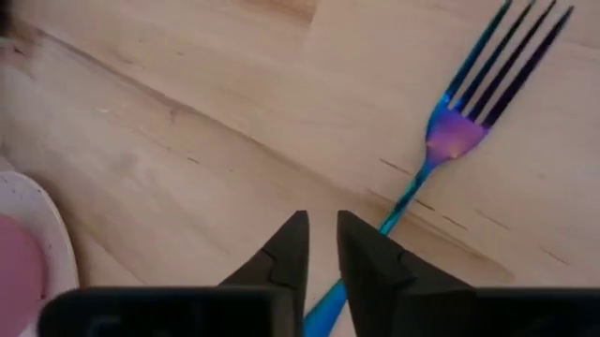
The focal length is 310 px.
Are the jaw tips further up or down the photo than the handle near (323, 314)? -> The jaw tips are further up in the photo.
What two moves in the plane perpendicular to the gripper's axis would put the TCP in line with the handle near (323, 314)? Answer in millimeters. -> Move the gripper 4mm right and 78mm down.
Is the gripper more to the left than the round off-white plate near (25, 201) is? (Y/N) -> N
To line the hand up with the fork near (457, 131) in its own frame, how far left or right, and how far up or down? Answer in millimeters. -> The gripper should go 61mm right and 25mm up.
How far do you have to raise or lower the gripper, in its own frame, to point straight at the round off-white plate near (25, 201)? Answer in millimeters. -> It's 71mm down.
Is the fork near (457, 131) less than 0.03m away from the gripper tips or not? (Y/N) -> N
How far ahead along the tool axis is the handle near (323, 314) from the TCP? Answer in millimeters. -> 35mm in the pointing direction.
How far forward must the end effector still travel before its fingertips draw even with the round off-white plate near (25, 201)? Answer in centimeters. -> 16.0cm ahead.
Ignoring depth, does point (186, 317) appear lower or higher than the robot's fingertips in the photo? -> Point (186, 317) is lower in the photo.
